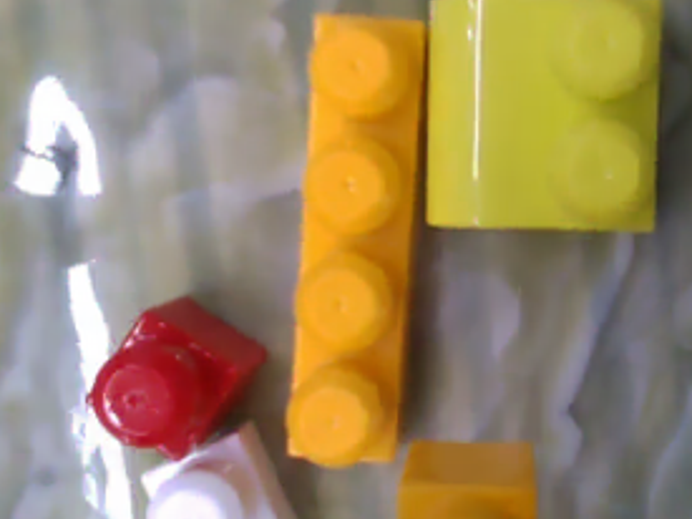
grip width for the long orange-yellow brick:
31 millimetres
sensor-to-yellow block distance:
297 millimetres
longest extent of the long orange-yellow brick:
119 millimetres
